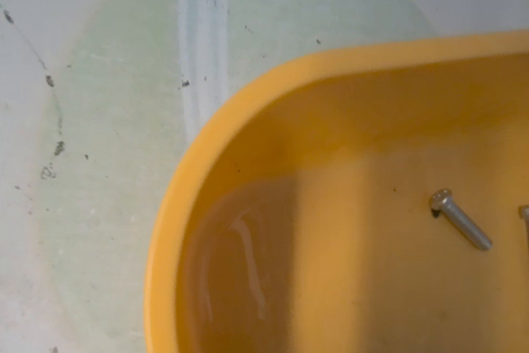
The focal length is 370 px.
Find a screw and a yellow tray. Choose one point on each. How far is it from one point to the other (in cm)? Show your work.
Screw: at (443, 204), depth ≈ 15.7 cm
Yellow tray: at (327, 309), depth ≈ 14.6 cm
Offset in the image plane ≈ 6.6 cm
Depth offset = 15.7 - 14.6 = 1.1 cm
Straight-line distance = sqrt(offset in the image plane^2 + depth offset^2) = sqrt(6.6^2 + 1.1^2) = 6.7 cm
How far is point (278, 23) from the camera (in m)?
0.154
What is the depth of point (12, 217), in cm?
12.4
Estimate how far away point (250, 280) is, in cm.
13.8
